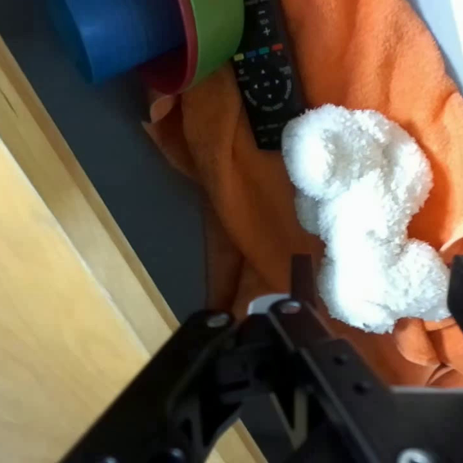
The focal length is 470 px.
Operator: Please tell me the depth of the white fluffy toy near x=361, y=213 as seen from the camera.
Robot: Estimated at 32.5 centimetres.
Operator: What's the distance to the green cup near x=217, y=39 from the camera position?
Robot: It's 30.8 centimetres away.
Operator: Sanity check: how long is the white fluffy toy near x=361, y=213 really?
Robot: Probably 15.4 centimetres.
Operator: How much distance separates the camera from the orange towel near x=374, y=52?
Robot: 34.3 centimetres or so.
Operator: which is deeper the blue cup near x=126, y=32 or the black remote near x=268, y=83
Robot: I'd go with the black remote.
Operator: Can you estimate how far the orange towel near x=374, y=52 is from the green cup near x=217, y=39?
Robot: That's roughly 11.5 centimetres.
